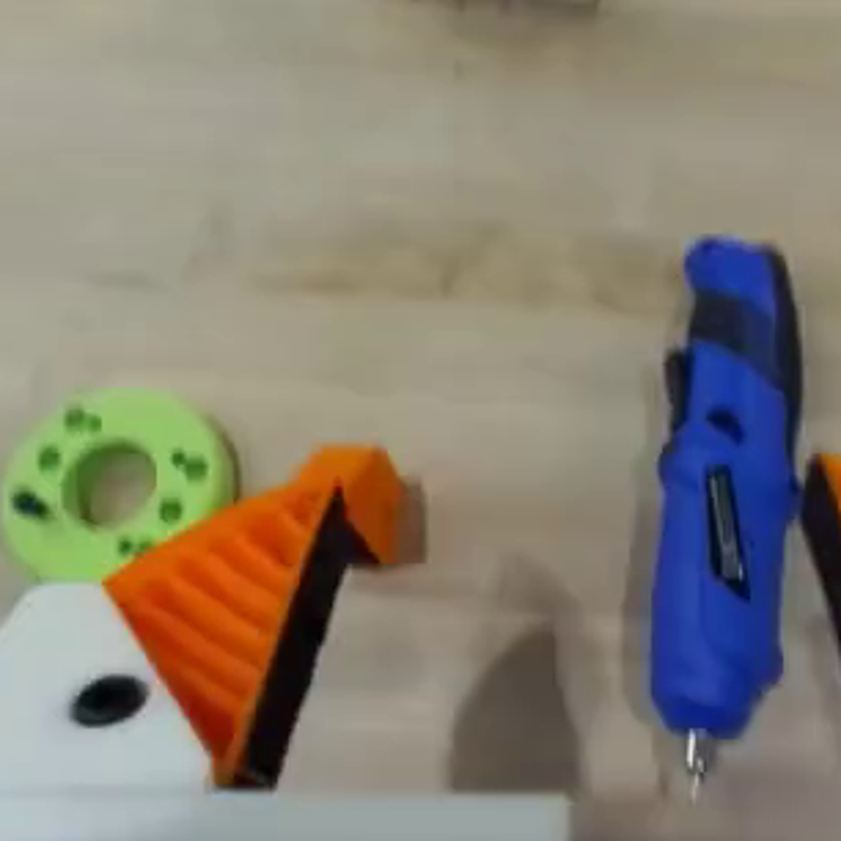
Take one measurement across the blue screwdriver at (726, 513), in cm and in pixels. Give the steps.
Actual span ≈ 20.9 cm
Edges: (712, 763), (743, 242)
Span in pixels = sqrt((743 - 712)^2 + (763 - 242)^2) = 522 px
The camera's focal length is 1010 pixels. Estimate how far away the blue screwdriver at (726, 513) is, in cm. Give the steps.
Distance = focal length * actual span / span in pixels = 1010 * 20.9 / 522 = 40.4 cm
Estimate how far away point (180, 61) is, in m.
0.515
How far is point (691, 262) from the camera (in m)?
0.428
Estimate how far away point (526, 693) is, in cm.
38.8
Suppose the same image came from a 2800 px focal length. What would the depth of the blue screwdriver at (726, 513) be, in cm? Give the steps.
Distance = focal length * actual span / span in pixels = 2800 * 20.9 / 522 = 112.1 cm
